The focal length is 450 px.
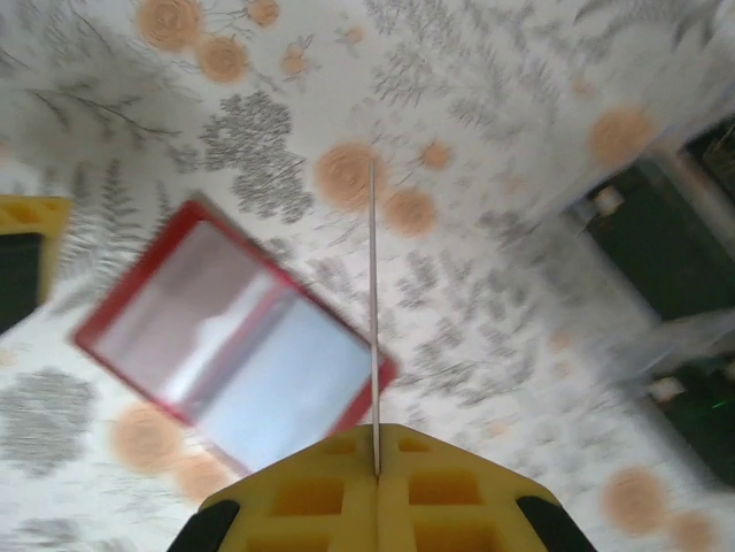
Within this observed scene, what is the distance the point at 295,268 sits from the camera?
0.267m

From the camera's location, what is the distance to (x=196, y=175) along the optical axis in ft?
0.878

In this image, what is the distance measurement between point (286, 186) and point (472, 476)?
0.746 ft

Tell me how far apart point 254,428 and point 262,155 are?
0.161 m

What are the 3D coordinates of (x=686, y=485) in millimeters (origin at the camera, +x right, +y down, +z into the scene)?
(192, 128, 270)

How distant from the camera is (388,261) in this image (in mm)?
270

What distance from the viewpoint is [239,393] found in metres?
0.262

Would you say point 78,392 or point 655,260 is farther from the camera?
point 78,392

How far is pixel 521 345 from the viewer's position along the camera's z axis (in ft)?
0.888

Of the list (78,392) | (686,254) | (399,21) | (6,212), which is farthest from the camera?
(399,21)

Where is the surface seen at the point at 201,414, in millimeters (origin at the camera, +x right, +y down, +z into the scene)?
(-99, 81, 260)

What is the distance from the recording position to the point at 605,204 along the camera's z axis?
22.6 cm

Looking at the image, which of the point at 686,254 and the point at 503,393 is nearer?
the point at 686,254

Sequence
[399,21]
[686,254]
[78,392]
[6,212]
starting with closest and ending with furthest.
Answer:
1. [6,212]
2. [686,254]
3. [78,392]
4. [399,21]

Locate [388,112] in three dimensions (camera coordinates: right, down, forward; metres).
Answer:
(0.011, -0.100, 0.275)

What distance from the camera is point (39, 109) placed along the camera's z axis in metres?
0.265

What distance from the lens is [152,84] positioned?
0.269 m

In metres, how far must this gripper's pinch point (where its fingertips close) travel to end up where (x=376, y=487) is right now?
0.027

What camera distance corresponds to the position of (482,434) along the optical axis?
0.875 ft

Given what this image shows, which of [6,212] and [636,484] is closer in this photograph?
[6,212]

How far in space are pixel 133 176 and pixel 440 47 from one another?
0.203 m

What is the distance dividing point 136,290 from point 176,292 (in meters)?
0.023

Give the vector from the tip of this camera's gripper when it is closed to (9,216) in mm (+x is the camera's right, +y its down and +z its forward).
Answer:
(-120, -55, 53)

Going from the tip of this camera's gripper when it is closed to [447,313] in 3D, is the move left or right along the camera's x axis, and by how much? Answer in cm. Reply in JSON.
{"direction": "right", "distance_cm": 4.5}

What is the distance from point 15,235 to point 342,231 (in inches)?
6.36

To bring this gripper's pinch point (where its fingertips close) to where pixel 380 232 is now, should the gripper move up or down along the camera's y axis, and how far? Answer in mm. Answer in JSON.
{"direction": "up", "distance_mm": 61}

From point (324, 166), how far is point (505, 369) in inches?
6.47
